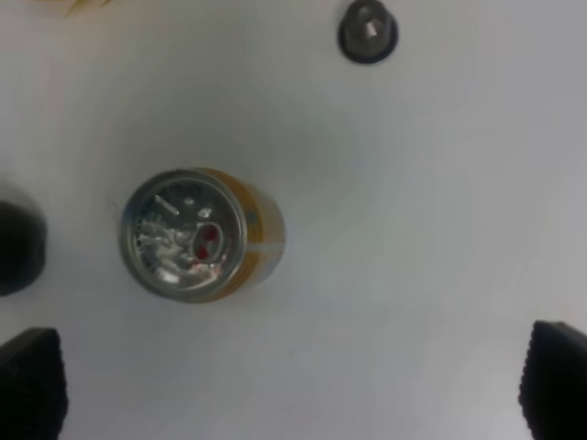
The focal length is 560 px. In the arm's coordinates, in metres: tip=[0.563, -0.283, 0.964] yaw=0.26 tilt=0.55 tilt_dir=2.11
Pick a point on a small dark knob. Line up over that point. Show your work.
Small dark knob: pixel (368, 31)
Spot straight below the gripper: (346, 319)
Offset right in the image ≈ 0.014 m
Offset up in the image ≈ 0.162 m
Image right, in the arm's axes = (cos(yaw), sin(yaw)) = (cos(0.26), sin(0.26)) = (0.966, 0.257)
Image up, in the arm's axes = (-sin(yaw), cos(yaw)) = (-0.257, 0.966)
Move = offset right * image right + offset up * image up = 0.014 * (0.966, 0.257) + 0.162 * (-0.257, 0.966) = (-0.028, 0.160) m
Target = tip + move = (0.563, -0.283) + (-0.028, 0.160) = (0.535, -0.123) m
Distance to move = sqrt((-0.028)^2 + 0.160^2) = 0.162 m
Already lined up (within 0.02 m)? 0.162 >= 0.02, so no
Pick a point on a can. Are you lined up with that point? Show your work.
Can: pixel (203, 234)
Spot straight below the gripper: (346, 319)
Offset right in the image ≈ -0.059 m
Offset up in the image ≈ 0.039 m
Image right, in the arm's axes = (cos(yaw), sin(yaw)) = (cos(0.26), sin(0.26)) = (0.966, 0.257)
Image up, in the arm's axes = (-sin(yaw), cos(yaw)) = (-0.257, 0.966)
Move = offset right * image right + offset up * image up = -0.059 * (0.966, 0.257) + 0.039 * (-0.257, 0.966) = (-0.067, 0.023) m
Target = tip + move = (0.563, -0.283) + (-0.067, 0.023) = (0.496, -0.260) m
Distance to move = sqrt((-0.067)^2 + 0.023^2) = 0.071 m
Lined up (within 0.02 m)? 0.071 >= 0.02, so no
